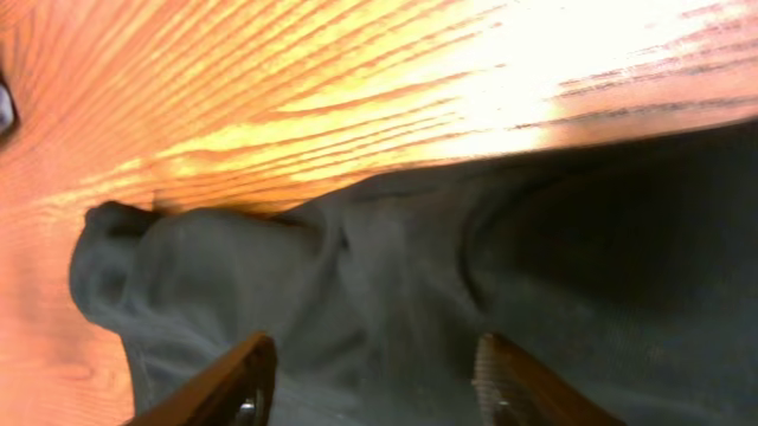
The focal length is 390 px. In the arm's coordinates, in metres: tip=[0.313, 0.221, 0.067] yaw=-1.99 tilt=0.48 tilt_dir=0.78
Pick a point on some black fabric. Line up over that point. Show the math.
Black fabric: at (572, 249)
Where the gripper would land: (432, 282)
Error right in the image ≈ 0.042 m
Error up in the image ≈ 0.016 m
Image right, in the arm's axes = (cos(yaw), sin(yaw)) = (cos(-1.99), sin(-1.99)) = (-0.407, -0.913)
Image up, in the arm's axes = (-sin(yaw), cos(yaw)) = (0.913, -0.407)
Move = error right × image right + error up × image up = 0.042 × (-0.407, -0.913) + 0.016 × (0.913, -0.407) = (-0.002, -0.045) m
New position = tip + move = (0.313, 0.221) + (-0.002, -0.045) = (0.311, 0.176) m
Distance to move = √((-0.002)² + (-0.045)²) = 0.045 m
Lined up already (within 0.02 m)? 0.045 ≥ 0.02, so no
